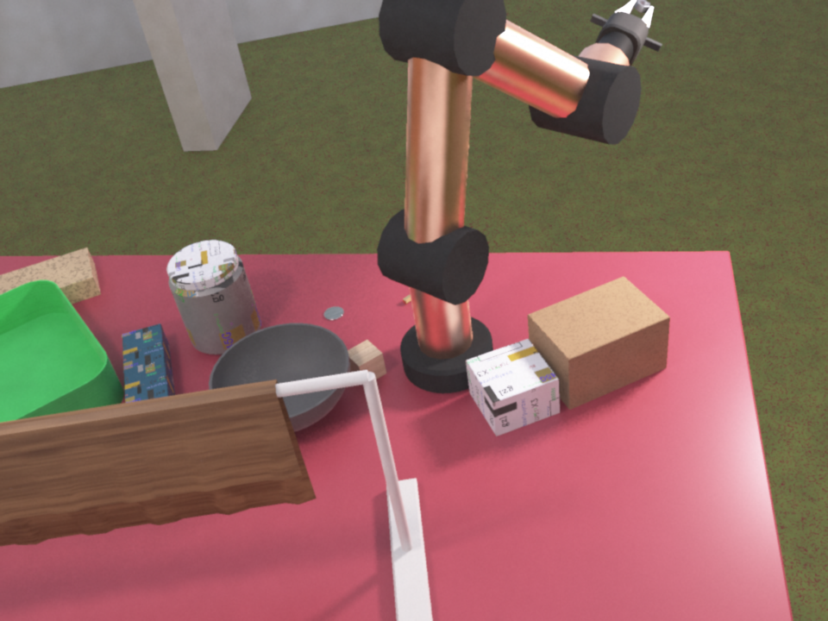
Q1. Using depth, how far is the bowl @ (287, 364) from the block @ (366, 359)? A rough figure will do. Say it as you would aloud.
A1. ten centimetres

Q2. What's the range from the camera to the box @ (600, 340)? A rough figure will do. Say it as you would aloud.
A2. eighty-eight centimetres

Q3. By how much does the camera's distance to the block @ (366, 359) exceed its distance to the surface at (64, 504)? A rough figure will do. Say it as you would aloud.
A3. twenty-seven centimetres

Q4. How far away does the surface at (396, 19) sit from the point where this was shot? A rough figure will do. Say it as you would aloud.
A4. seventy-seven centimetres

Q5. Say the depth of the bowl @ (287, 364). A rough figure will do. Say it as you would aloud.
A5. one hundred one centimetres

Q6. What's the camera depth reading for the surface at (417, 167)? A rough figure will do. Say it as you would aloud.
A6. eighty-three centimetres

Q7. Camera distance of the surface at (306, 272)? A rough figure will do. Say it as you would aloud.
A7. one hundred seventeen centimetres

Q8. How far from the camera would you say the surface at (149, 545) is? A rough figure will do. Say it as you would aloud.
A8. eighty-five centimetres

